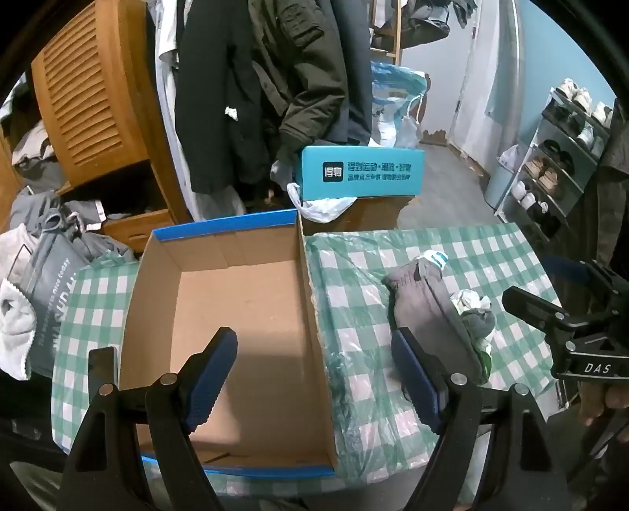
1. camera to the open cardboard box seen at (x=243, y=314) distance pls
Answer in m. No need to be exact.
0.35 meters.
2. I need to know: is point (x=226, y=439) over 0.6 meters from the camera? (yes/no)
No.
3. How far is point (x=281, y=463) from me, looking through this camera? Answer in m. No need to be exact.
0.19 meters.
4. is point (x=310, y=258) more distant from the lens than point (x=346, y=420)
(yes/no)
Yes.
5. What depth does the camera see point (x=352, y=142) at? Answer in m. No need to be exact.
0.56 meters.
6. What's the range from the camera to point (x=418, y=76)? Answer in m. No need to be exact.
0.41 meters.
